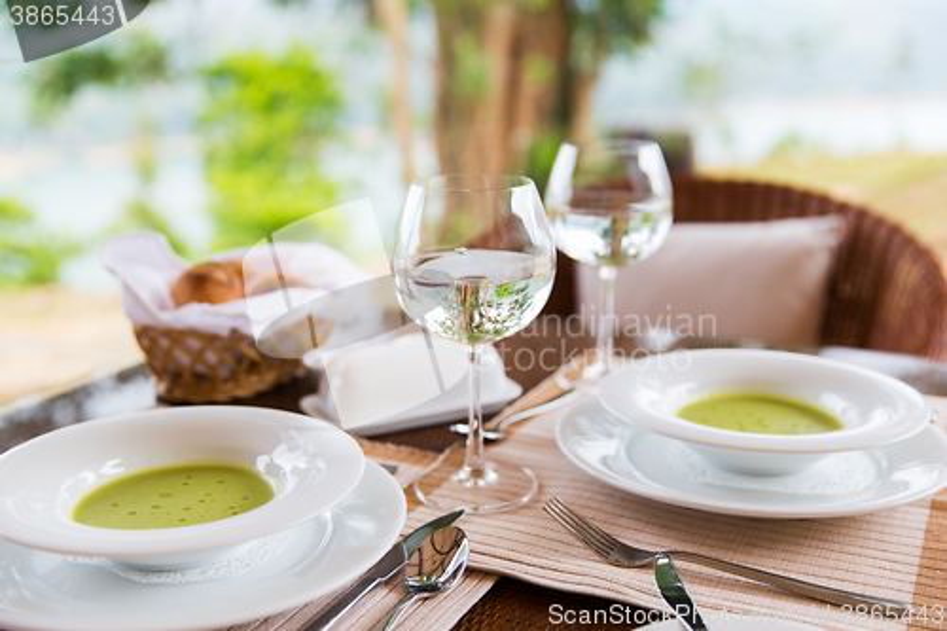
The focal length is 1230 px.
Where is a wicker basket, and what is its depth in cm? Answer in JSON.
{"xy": [209, 364], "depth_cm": 96.5}
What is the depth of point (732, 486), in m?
0.772
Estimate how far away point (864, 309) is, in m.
1.473
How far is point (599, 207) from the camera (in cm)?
104.0
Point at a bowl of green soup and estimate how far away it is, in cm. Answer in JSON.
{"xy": [764, 406], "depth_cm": 85.4}
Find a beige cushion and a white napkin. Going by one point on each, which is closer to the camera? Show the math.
Beige cushion: at (728, 281), depth ≈ 152.2 cm
White napkin: at (239, 315), depth ≈ 95.5 cm
Depths: 95.5 < 152.2
Closer to the camera: white napkin
